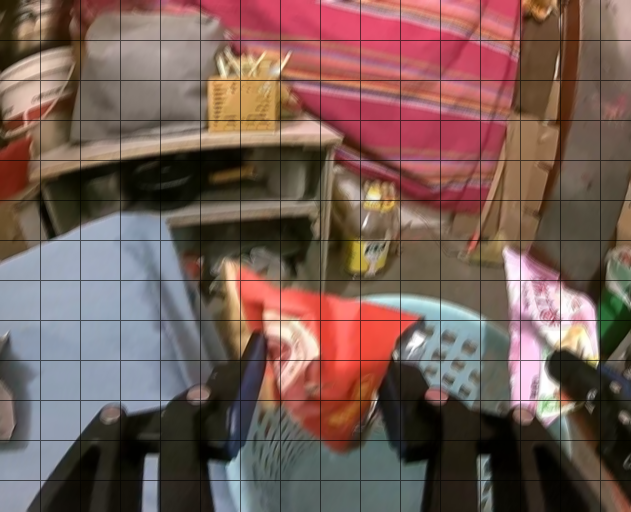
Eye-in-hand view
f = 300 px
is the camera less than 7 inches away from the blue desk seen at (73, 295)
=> No.
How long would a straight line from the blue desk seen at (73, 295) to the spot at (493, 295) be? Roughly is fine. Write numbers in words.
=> Fifty inches.
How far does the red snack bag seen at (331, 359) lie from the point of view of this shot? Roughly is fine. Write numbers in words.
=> Four inches.
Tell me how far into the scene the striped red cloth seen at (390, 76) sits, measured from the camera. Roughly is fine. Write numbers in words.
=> Thirty-five inches.
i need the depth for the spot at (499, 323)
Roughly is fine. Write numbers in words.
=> Thirty-six inches.
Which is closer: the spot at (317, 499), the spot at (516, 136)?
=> The spot at (317, 499).
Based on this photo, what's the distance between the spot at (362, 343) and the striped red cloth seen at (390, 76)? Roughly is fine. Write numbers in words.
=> Forty-one inches.
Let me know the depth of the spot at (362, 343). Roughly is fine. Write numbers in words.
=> Four inches.
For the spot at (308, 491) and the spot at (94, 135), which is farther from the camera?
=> The spot at (94, 135).
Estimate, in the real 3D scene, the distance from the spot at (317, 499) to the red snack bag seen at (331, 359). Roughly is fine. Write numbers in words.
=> Nine inches.
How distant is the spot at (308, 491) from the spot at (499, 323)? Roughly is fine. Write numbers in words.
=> Thirty-eight inches.
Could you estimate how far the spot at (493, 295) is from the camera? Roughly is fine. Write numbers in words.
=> Forty-one inches.
